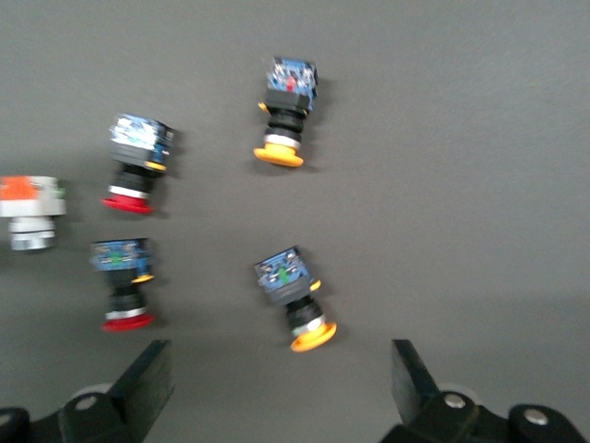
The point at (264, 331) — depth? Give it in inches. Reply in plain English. In camera coordinates, the point at (264, 331) has a depth of 12.8 inches.
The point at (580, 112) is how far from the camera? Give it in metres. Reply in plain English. In camera coordinates, the point at (580, 112) has a depth of 0.284 metres.
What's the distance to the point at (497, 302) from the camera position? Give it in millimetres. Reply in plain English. Seen from the camera, the point at (497, 302) lies at a depth of 301 millimetres.
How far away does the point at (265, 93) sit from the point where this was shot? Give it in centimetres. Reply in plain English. The point at (265, 93) sits 31.1 centimetres from the camera.
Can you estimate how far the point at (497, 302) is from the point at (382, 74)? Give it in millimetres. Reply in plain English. Straight-line distance, the point at (382, 74) to the point at (497, 302): 208 millimetres.
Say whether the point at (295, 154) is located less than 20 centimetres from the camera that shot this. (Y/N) N
